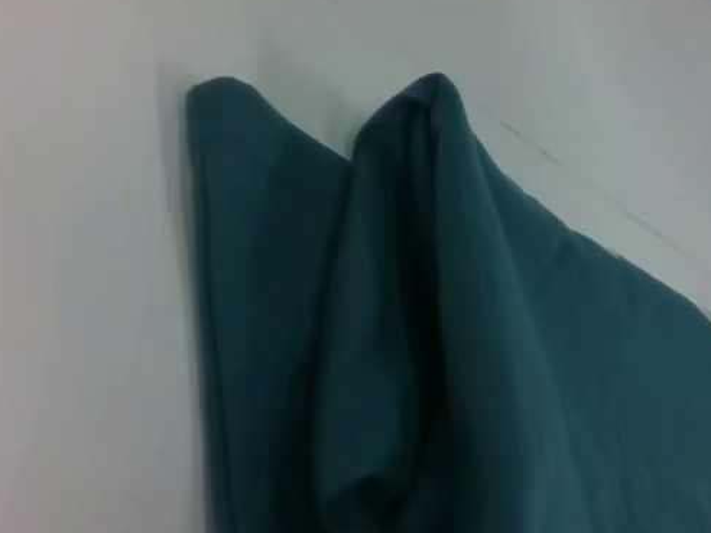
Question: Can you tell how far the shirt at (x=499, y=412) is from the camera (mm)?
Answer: ~218 millimeters

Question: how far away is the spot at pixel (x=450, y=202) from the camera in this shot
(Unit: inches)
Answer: ~10 inches

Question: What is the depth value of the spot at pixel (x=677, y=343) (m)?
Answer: ~0.45 meters

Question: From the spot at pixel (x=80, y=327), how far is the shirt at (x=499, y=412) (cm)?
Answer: ~10 centimeters

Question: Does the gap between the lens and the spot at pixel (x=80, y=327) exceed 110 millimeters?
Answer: yep

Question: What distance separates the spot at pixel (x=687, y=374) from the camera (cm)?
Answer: ~44 centimeters

